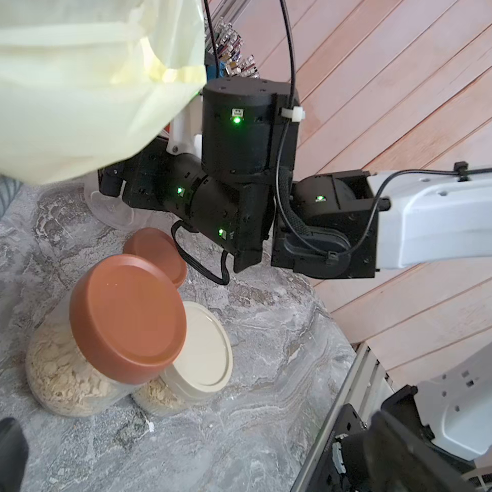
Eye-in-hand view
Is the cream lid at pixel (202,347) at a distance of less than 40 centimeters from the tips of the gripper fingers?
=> yes
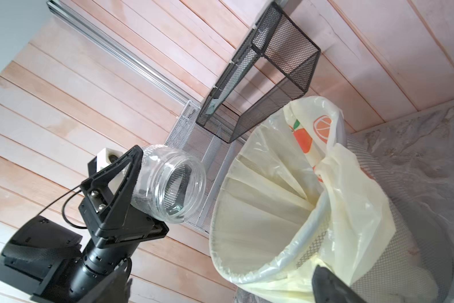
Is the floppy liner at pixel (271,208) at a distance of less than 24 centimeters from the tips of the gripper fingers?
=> no
